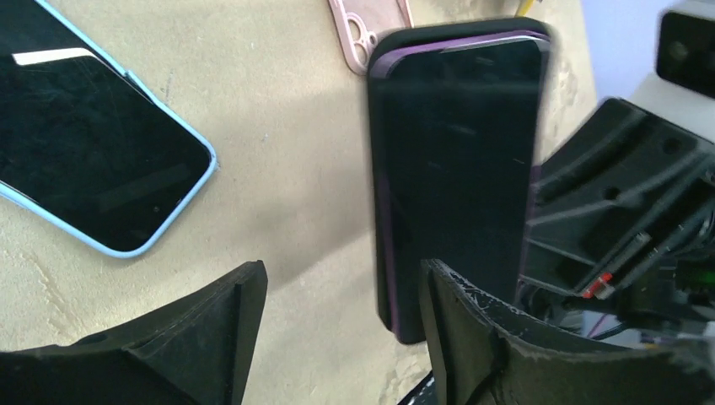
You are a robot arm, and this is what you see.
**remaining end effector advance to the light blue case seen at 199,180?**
6.1 cm

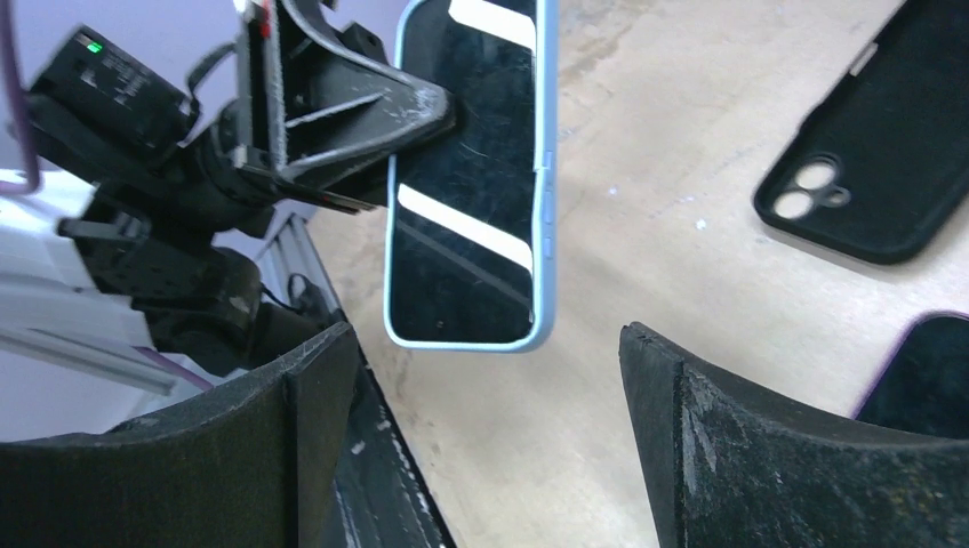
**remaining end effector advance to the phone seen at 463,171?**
6.7 cm

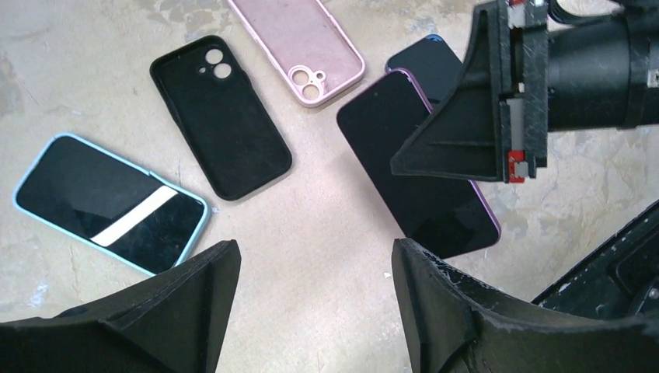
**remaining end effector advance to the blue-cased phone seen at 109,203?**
9.8 cm

